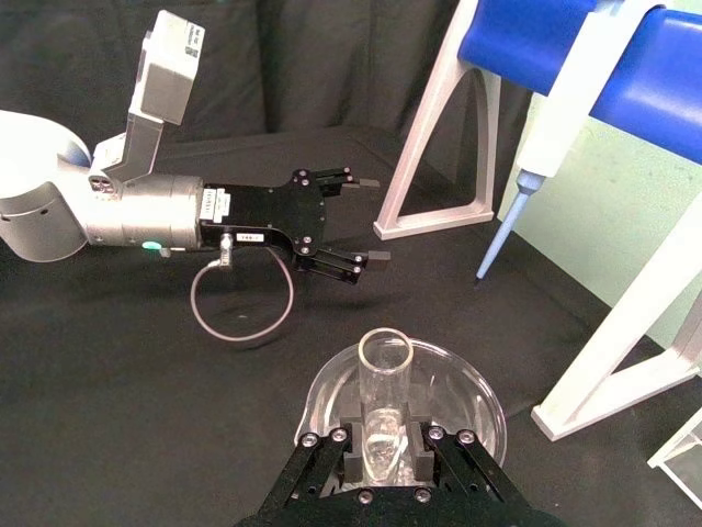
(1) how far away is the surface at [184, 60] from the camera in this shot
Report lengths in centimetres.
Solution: 22 centimetres
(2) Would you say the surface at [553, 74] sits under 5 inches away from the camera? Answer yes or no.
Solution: no
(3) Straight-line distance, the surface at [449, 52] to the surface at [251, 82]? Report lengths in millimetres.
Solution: 387 millimetres
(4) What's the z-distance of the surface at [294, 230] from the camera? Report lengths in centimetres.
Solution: 34 centimetres
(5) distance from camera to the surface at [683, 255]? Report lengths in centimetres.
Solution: 24 centimetres
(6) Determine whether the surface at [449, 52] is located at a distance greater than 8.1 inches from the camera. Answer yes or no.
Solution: yes
